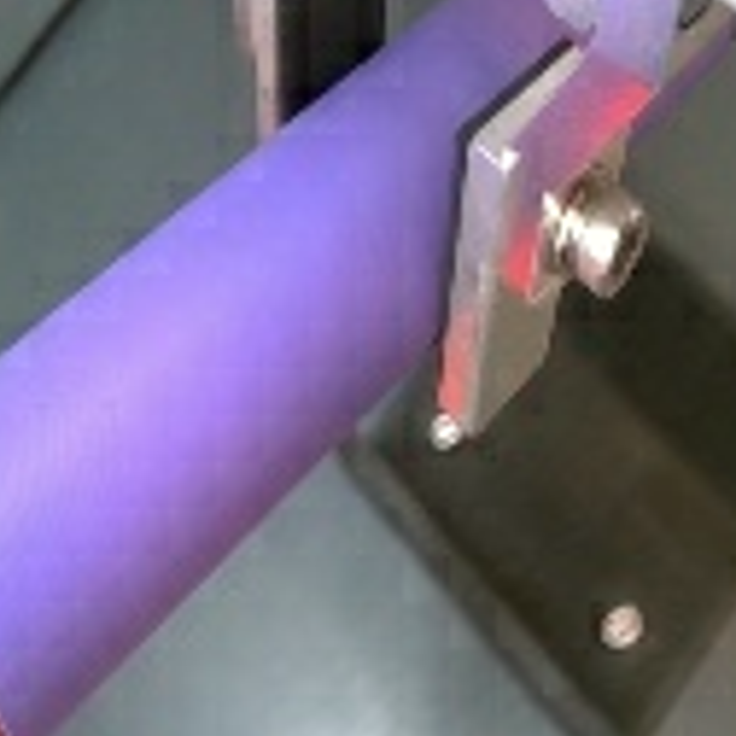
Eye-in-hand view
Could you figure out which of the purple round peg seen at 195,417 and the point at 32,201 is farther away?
the point at 32,201

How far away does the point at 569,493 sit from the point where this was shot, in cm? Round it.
31 cm

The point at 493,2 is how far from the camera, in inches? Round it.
6 in

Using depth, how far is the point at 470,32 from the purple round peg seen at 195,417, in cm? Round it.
7 cm

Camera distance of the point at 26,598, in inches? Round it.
4 in

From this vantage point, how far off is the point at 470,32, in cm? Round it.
15 cm

